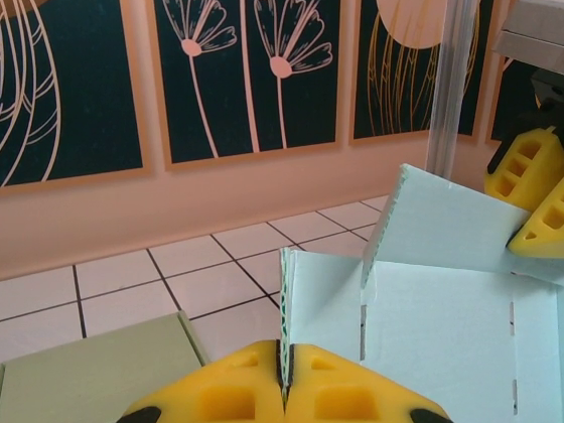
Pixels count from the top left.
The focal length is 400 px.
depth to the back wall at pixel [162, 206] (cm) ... 62.1
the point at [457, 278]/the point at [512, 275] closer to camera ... point at [457, 278]
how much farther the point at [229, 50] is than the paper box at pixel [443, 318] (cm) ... 41.5
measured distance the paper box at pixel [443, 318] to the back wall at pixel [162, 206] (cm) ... 51.1
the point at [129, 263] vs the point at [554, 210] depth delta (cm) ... 34.5
